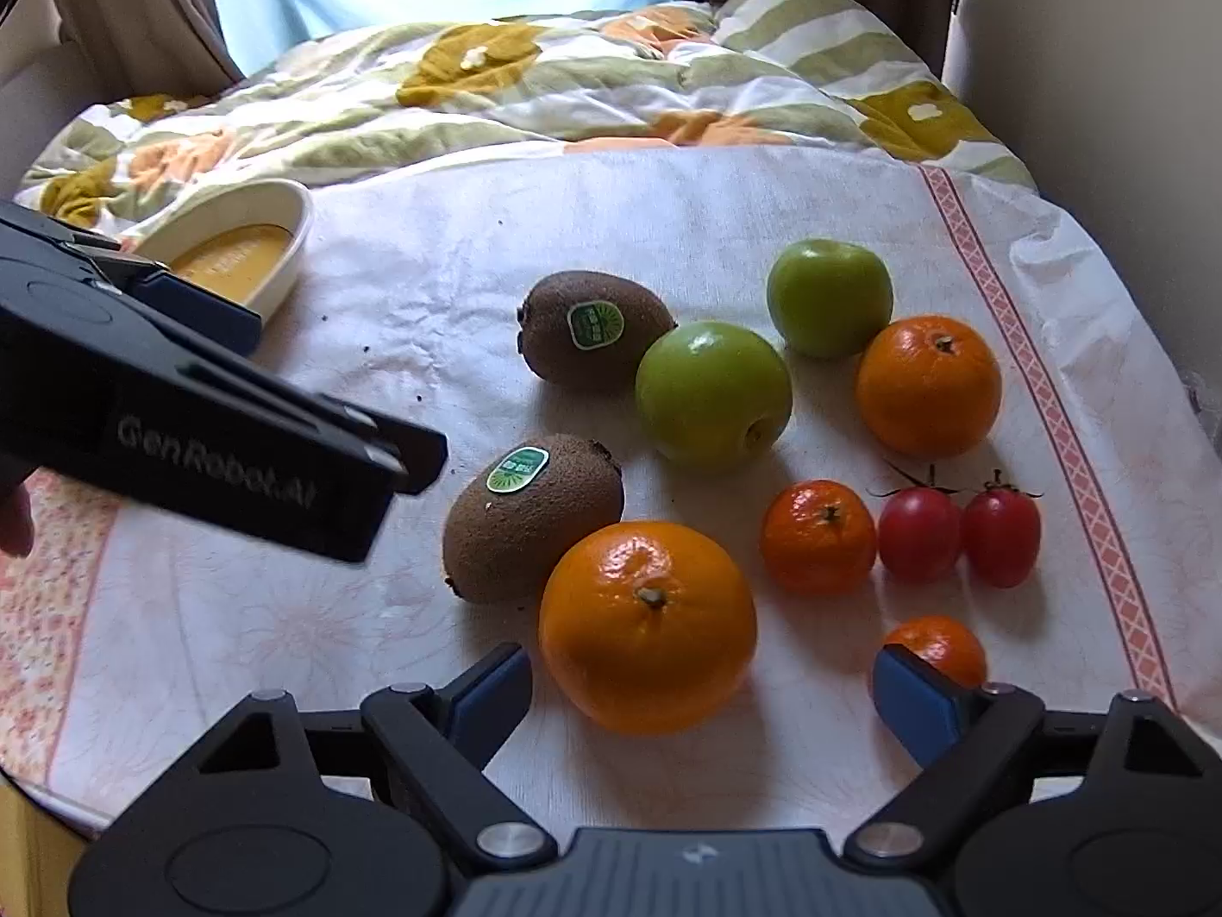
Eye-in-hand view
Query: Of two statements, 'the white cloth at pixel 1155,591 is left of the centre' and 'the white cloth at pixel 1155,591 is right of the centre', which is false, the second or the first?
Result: the first
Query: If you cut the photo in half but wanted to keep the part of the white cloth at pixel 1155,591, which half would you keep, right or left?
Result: right
